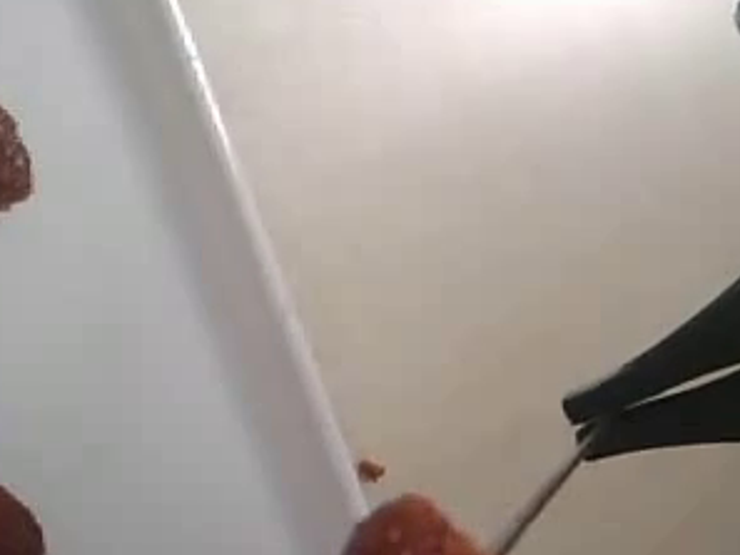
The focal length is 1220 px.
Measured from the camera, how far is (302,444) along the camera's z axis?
0.335 m

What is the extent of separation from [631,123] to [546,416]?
0.123 meters

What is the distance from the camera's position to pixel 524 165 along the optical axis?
0.420 metres

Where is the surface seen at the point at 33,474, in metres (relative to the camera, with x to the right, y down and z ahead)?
(-0.076, 0.045, 0.279)

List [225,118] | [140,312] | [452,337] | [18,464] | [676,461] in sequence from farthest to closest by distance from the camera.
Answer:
[676,461] > [452,337] > [225,118] > [140,312] > [18,464]

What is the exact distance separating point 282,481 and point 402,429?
52 millimetres

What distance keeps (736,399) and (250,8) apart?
0.166m

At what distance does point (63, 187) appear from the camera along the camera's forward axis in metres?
0.290

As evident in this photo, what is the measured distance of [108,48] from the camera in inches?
11.88

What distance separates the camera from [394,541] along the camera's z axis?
11.0 cm

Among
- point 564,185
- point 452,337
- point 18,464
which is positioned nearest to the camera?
point 18,464

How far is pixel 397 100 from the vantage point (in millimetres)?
377

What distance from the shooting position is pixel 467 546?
0.110 metres

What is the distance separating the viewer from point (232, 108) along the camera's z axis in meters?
0.332

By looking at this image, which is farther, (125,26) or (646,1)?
(646,1)

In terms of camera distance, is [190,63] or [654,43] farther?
[654,43]

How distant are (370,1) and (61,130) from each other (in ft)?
0.387

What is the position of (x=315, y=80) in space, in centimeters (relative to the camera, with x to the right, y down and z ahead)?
(-1.6, -5.6, 35.3)

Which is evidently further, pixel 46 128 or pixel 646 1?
pixel 646 1

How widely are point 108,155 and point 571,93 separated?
0.651 ft

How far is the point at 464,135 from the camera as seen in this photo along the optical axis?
1.308 ft

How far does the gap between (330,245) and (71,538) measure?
11.4 centimetres

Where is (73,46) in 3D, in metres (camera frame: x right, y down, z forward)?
(-0.070, -0.054, 0.295)
